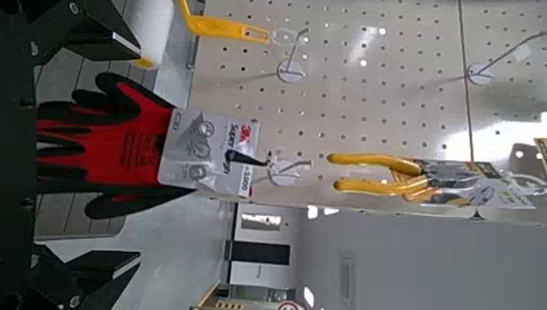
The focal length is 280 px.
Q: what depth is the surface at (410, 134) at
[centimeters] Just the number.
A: 38.7
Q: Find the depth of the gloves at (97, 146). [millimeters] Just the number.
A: 251
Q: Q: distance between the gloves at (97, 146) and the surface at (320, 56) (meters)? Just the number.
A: 0.308
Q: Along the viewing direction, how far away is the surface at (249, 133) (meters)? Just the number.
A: 0.280
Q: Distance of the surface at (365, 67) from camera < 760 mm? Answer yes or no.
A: Yes.
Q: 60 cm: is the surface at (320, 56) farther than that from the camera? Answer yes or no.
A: No.
